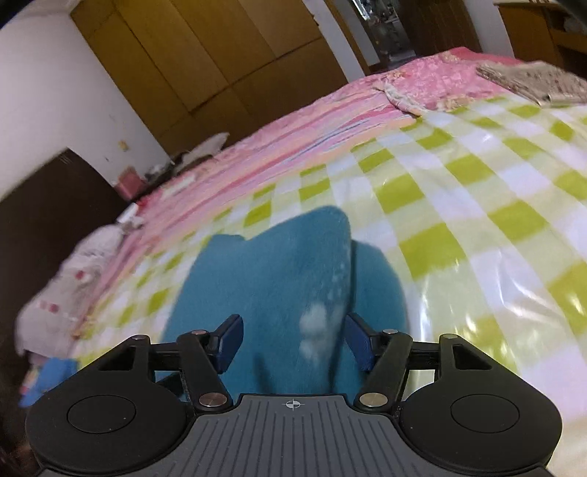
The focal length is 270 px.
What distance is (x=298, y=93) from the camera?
191.5 cm

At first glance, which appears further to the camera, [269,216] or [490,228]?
[269,216]

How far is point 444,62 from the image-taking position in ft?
2.414

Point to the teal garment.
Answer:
(278, 293)

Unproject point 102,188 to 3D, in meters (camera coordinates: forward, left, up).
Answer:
(1.278, 1.113, 0.371)

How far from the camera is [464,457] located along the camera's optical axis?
33mm

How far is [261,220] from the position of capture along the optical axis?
1.520 feet

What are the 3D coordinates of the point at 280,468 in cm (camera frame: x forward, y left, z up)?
(3.7, 0.2, -3.8)

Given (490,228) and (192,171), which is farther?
(192,171)

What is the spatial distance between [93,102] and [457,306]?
2.399 meters

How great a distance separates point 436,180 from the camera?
0.312 m

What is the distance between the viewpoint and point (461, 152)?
0.326 meters

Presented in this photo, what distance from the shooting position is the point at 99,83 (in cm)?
150.3

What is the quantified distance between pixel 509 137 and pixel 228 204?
1.938 ft

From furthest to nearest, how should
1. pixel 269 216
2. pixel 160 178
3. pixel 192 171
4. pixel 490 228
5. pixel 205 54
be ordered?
pixel 205 54 → pixel 160 178 → pixel 192 171 → pixel 269 216 → pixel 490 228

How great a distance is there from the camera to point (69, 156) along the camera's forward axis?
44.00 inches

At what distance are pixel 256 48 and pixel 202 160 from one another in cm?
113.3

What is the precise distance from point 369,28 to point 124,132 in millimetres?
3743
